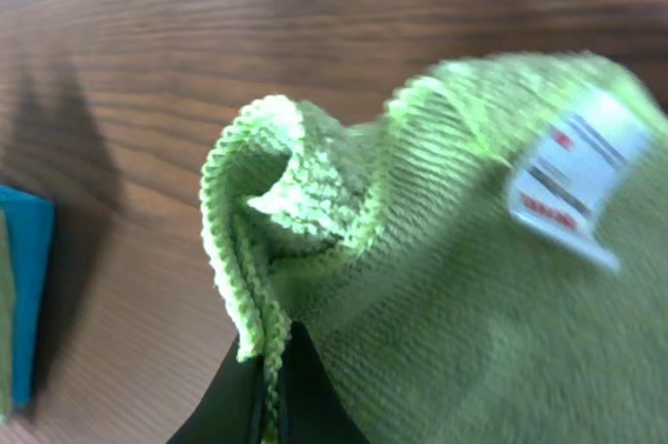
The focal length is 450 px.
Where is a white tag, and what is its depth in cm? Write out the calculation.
Location: (591, 168)
Endpoints: (555, 240), (625, 107)
Size in the image = √((625 − 555)² + (240 − 107)²) = 150 px
True size ≈ 3.5 cm
Distance = focal length × true size / size in the image = 450 × 3.5 / 150 = 10.5 cm
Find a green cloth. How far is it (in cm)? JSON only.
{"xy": [496, 345], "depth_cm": 11.4}
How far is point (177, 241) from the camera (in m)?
0.208
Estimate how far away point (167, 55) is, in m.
0.232
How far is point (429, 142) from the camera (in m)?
0.108
